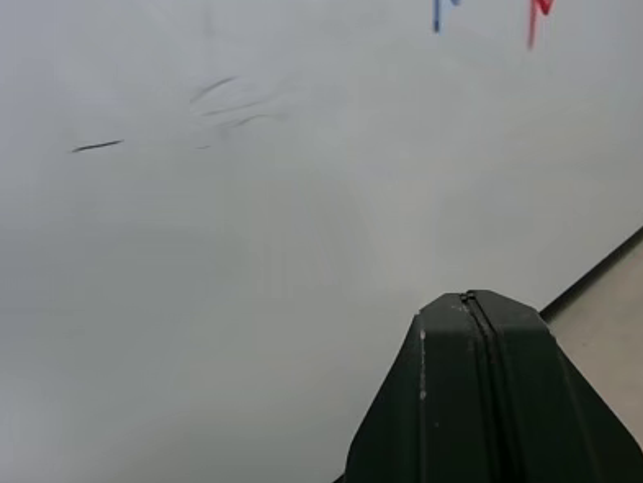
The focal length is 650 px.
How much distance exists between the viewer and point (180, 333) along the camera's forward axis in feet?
0.395

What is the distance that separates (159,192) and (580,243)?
14.7 centimetres

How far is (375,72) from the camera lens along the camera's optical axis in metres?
0.141

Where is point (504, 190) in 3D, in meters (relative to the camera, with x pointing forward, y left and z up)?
(0.175, -0.051, 0.014)

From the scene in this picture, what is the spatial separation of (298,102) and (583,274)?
130mm

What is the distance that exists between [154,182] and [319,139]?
3.6cm

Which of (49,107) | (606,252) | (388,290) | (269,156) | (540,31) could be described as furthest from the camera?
(606,252)

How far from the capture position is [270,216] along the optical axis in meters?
0.129

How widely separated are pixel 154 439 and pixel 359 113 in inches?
3.01

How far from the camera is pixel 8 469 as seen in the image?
0.346ft

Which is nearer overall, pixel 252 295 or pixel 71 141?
pixel 71 141

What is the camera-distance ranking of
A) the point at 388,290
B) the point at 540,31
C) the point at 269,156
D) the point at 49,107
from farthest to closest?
the point at 540,31 > the point at 388,290 > the point at 269,156 > the point at 49,107

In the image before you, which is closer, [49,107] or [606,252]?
[49,107]

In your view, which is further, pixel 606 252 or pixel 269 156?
pixel 606 252

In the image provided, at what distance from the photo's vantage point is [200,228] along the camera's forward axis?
0.120 meters

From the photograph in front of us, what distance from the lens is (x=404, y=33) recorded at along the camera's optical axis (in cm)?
14.4

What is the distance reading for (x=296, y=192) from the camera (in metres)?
0.132

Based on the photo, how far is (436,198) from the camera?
15.7 cm

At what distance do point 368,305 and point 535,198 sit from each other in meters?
0.070

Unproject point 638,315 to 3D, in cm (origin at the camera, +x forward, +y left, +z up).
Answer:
(19.9, -10.3, -2.4)

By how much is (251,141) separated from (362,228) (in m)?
0.033

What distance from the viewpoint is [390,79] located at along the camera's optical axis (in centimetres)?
14.3

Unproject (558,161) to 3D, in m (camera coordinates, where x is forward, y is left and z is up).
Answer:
(0.190, -0.072, 0.025)
